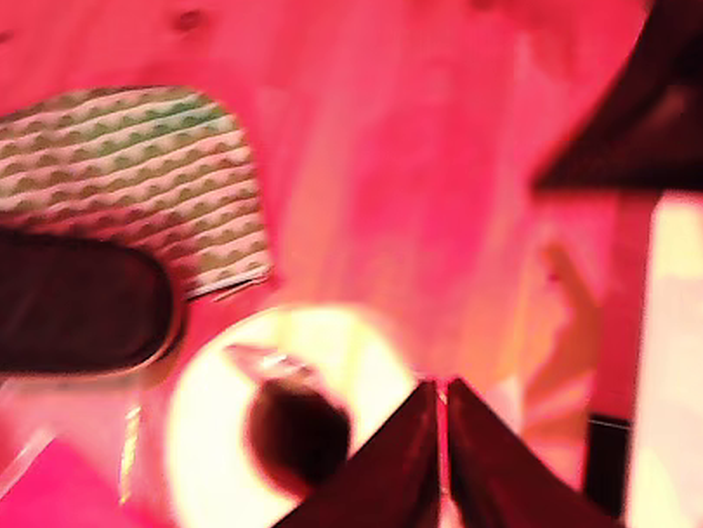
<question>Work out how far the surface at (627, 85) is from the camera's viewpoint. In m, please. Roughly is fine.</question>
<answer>0.27 m</answer>
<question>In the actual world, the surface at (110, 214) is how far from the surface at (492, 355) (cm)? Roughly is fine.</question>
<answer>27 cm</answer>
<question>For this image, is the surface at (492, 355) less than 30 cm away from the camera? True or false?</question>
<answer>False</answer>
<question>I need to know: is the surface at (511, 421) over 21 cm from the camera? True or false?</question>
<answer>True</answer>
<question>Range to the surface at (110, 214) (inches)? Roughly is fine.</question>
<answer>21 in</answer>
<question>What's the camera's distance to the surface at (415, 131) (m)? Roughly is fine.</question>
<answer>0.57 m</answer>
